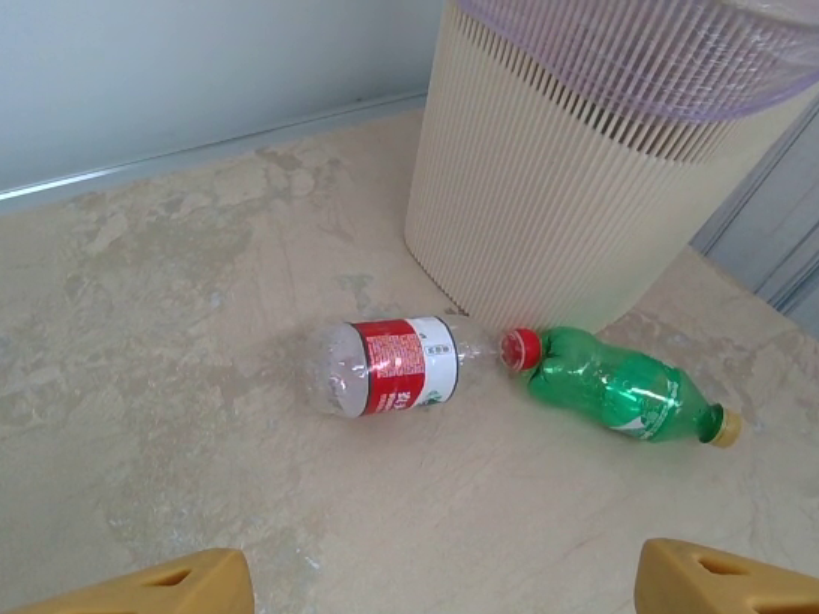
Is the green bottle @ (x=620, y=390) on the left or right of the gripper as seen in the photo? Right
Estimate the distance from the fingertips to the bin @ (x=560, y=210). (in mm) 329 mm
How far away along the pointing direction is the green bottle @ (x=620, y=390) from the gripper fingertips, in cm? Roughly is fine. 30 cm
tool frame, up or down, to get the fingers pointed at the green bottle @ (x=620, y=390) Down
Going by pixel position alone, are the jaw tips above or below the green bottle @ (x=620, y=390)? Below
